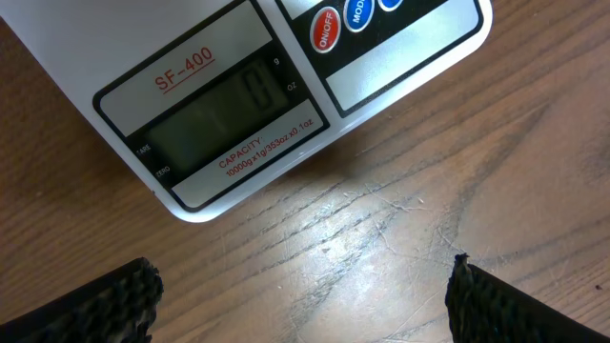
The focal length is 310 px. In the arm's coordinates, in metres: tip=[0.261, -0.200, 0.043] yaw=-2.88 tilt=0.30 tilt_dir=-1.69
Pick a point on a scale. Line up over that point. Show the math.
Scale: at (219, 86)
Going straight down, the gripper lands at: (292, 221)
Gap right in the image ≈ -0.028 m
Gap up in the image ≈ 0.060 m
Image right, in the arm's axes = (cos(yaw), sin(yaw)) = (cos(-2.88), sin(-2.88)) = (-0.966, -0.259)
Image up, in the arm's axes = (-sin(yaw), cos(yaw)) = (0.259, -0.966)
Move = gap right × image right + gap up × image up = -0.028 × (-0.966, -0.259) + 0.060 × (0.259, -0.966) = (0.043, -0.051) m
New position = tip + move = (0.261, -0.200) + (0.043, -0.051) = (0.304, -0.251) m
Distance to move = √(0.043² + (-0.051)²) = 0.067 m
Lined up already (within 0.02 m)? 0.067 ≥ 0.02, so no
